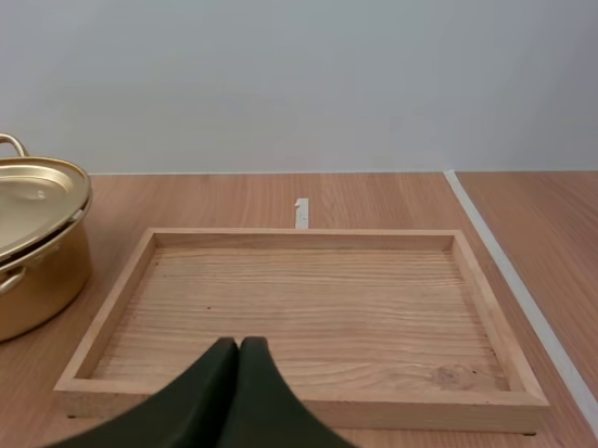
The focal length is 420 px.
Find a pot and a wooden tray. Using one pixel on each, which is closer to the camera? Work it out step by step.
Pot: at (14, 254), depth ~ 24.8 cm
Wooden tray: at (383, 323), depth ~ 27.9 cm
Compare the depths: 24.8 < 27.9
Closer: pot
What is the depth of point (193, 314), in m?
0.292
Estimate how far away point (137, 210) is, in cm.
42.5
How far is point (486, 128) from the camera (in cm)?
44.4
